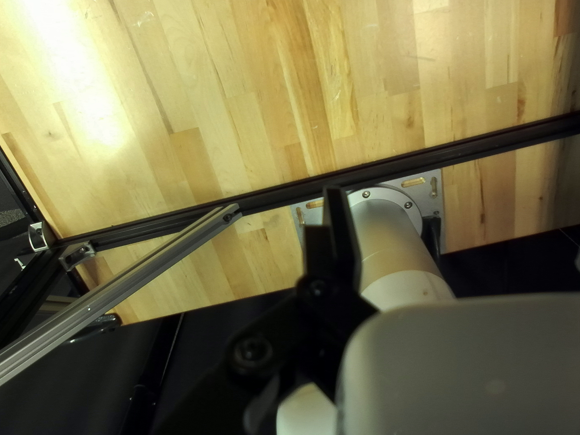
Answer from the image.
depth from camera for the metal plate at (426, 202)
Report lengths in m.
~0.526 metres
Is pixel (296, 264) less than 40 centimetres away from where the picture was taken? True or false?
false
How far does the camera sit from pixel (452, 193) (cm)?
~52.4 centimetres
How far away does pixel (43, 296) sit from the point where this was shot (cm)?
~45.4 centimetres
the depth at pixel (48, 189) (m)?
~0.501 metres
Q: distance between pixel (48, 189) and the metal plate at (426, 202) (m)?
~0.453 metres
